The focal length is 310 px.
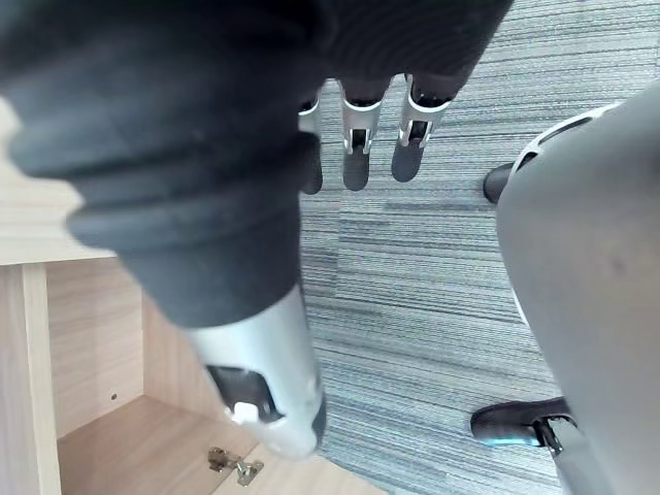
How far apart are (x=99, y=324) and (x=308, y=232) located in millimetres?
477

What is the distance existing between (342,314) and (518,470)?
16.29 inches

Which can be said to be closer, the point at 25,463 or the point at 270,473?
the point at 25,463

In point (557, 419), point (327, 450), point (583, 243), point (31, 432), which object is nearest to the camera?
point (583, 243)

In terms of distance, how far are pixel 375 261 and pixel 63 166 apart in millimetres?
585

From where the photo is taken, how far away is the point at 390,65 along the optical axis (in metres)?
0.068

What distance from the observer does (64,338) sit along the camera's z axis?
0.591 m

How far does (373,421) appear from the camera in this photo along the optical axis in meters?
0.641

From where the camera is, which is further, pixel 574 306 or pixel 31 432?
pixel 31 432

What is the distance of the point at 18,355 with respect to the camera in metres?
0.276

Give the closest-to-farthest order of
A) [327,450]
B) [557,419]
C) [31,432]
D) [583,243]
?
[583,243] < [31,432] < [557,419] < [327,450]

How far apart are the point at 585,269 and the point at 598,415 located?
8.4cm

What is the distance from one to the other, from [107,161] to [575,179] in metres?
0.193

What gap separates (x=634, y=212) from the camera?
12.4 centimetres

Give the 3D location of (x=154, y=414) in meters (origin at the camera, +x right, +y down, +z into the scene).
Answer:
(-0.364, 0.338, 0.684)

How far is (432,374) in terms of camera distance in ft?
1.933

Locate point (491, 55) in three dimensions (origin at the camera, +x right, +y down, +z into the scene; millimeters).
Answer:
(276, -331, 503)

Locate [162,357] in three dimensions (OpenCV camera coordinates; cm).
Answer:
(-36.8, 22.7, 72.8)

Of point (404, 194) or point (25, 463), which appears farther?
point (404, 194)

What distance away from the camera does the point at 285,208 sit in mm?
50

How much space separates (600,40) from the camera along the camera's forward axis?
450 mm

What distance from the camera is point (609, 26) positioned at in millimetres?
443

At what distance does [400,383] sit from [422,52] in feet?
2.078
